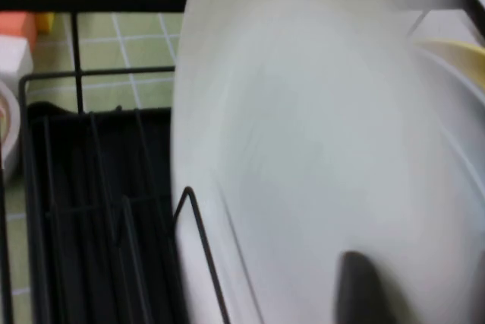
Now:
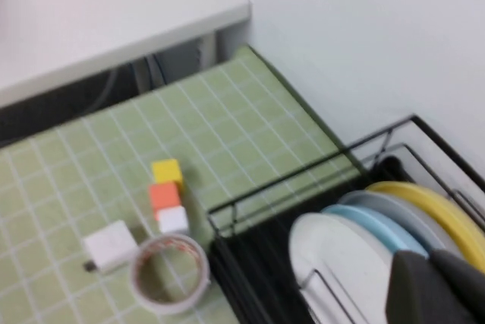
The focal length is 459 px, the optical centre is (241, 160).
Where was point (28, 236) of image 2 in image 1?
out of view
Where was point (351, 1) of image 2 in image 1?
out of view
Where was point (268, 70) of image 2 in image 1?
out of view
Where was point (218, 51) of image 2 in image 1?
out of view
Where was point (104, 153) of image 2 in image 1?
out of view
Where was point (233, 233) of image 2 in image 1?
[104, 113]
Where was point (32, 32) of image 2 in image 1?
out of view
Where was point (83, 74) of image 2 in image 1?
out of view
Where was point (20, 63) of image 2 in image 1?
out of view
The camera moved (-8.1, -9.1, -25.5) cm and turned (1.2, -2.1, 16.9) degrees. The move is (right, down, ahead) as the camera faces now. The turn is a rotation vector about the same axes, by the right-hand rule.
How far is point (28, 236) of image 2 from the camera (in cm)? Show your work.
Same point in image 1: out of view, so can't triangulate
Depth by eye: about 59.9 cm
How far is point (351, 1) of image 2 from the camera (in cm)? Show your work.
Same point in image 1: out of view, so can't triangulate
Depth by eye: about 57.0 cm
